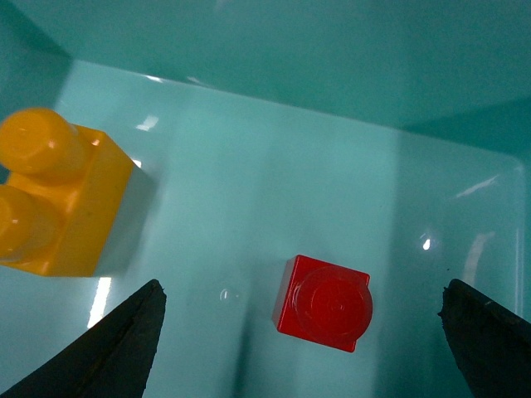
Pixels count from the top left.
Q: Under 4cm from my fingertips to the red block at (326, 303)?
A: yes
